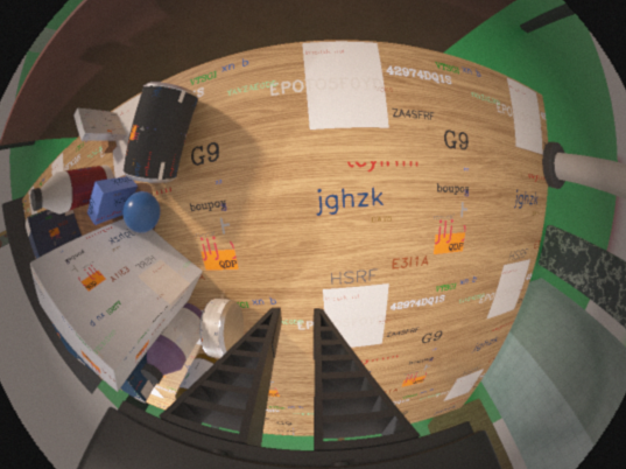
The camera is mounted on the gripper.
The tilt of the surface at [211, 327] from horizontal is 44 degrees.
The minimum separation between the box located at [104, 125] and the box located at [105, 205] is 6.2 centimetres.
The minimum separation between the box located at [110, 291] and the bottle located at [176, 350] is 0.8 centimetres.
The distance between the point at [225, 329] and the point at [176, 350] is 8.7 centimetres.
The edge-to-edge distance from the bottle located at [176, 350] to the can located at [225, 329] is 3.8 centimetres.
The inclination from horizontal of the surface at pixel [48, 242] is 90 degrees.
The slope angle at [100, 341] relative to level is 90 degrees.
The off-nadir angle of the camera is 17 degrees.
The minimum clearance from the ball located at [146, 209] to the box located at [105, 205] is 2.0 centimetres.
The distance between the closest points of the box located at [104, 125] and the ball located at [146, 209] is 10.5 centimetres.
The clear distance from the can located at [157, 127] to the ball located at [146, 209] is 2.6 centimetres.
